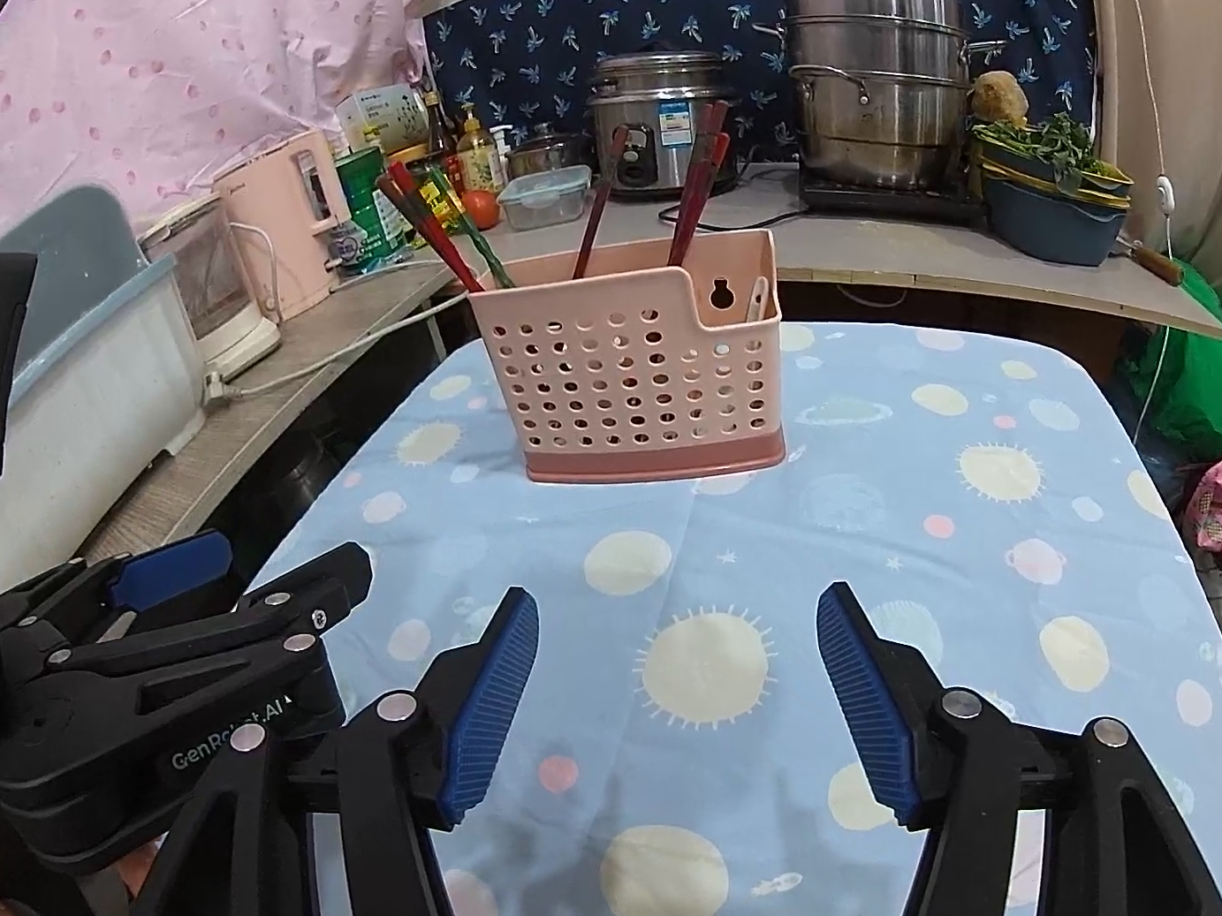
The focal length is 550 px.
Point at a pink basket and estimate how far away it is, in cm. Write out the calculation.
Pixel: (637, 372)
Edges: (497, 375), (780, 347)
Size in the image = √((780 − 497)² + (375 − 347)²) = 284 px
Physical size ≈ 17.9 cm
Depth = focal length × physical size ÷ size in the image = 550 × 17.9 ÷ 284 = 34.7 cm
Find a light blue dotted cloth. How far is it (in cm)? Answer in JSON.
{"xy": [681, 838], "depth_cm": 19.3}
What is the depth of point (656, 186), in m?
0.808
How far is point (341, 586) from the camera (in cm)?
13.1
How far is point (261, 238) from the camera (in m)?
0.523
